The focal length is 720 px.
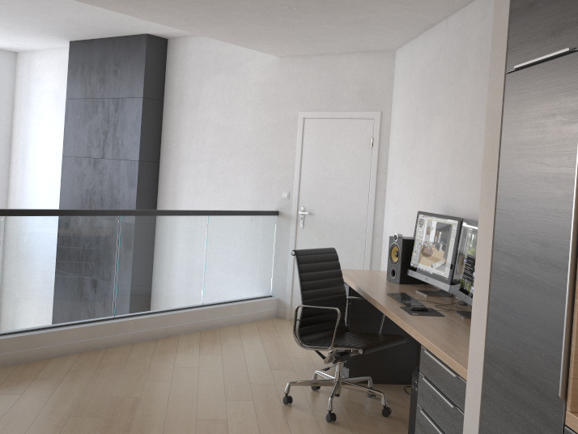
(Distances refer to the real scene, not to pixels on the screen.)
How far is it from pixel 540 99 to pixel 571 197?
0.40 meters

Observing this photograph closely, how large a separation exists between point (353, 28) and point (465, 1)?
1.29 meters

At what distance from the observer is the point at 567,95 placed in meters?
2.15

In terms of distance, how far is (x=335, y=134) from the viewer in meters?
7.02

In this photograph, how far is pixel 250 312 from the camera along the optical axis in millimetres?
7152

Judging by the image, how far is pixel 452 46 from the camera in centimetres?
501

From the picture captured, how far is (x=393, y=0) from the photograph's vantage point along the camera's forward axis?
4.78 meters

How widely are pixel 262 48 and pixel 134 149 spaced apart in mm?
2234

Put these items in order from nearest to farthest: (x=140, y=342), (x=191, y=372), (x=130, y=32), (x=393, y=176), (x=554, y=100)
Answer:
(x=554, y=100) → (x=191, y=372) → (x=140, y=342) → (x=393, y=176) → (x=130, y=32)

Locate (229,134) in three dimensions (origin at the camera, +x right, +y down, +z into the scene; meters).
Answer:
(-0.65, -0.91, 7.91)

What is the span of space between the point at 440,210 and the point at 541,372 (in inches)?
115

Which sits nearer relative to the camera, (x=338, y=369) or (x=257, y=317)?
(x=338, y=369)

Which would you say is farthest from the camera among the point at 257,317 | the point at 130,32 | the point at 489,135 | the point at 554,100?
the point at 130,32

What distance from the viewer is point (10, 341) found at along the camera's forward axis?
5.15 metres

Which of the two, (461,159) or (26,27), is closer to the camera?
(461,159)

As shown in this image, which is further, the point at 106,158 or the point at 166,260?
the point at 106,158

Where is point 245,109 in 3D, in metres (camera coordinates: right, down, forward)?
(-0.47, -1.16, 7.75)

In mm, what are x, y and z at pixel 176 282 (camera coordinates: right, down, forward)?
(-999, 580, 6468)

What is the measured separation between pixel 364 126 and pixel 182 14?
206 centimetres

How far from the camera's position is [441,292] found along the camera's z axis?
4.81 meters

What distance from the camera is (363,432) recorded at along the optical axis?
4237mm

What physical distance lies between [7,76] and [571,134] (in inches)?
388

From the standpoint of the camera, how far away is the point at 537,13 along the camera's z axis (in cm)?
237
